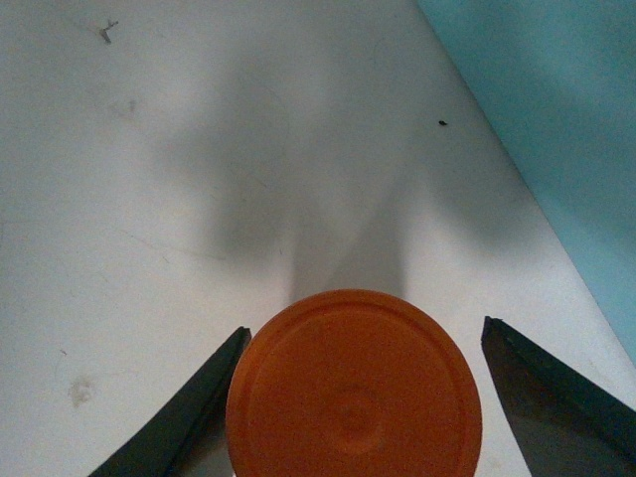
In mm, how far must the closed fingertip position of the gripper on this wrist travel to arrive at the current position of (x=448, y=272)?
65

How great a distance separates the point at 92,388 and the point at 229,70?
0.137m

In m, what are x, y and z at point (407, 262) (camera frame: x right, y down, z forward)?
(0.034, 0.007, 0.151)

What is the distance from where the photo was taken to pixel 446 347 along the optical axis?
7.0 centimetres

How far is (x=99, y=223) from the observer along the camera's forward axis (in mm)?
157

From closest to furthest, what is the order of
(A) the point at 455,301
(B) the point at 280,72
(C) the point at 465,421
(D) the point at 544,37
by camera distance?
(C) the point at 465,421, (D) the point at 544,37, (A) the point at 455,301, (B) the point at 280,72

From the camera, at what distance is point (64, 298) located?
0.500 ft

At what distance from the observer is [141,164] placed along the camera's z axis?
0.529 ft

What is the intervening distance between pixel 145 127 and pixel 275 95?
5.6 cm

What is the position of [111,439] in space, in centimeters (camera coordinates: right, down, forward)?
(-7.5, 7.1, 14.2)

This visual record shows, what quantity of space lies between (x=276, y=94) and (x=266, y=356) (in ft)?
0.409

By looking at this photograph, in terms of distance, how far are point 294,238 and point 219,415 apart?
85 millimetres

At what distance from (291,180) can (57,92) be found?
11.0 centimetres

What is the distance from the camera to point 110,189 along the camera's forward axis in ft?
0.524

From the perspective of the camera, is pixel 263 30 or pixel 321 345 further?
pixel 263 30

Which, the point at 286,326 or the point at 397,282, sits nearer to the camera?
the point at 286,326

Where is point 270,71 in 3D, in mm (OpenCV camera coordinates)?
(-20, -73, 167)

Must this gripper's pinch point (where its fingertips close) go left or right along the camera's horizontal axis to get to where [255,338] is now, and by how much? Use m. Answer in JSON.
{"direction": "left", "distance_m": 0.019}

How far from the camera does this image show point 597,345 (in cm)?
14.1

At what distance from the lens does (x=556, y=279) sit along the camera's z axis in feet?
0.478

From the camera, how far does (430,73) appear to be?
0.541 ft

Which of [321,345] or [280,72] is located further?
[280,72]

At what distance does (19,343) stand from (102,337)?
33 millimetres

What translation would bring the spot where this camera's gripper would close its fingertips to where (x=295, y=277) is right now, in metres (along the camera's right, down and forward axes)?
(-0.016, -0.009, 0.050)

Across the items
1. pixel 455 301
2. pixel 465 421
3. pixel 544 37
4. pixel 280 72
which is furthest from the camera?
pixel 280 72

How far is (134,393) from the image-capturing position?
14.5 centimetres

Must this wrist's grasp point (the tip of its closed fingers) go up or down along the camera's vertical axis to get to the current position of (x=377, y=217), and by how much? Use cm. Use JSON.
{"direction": "up", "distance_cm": 3.3}
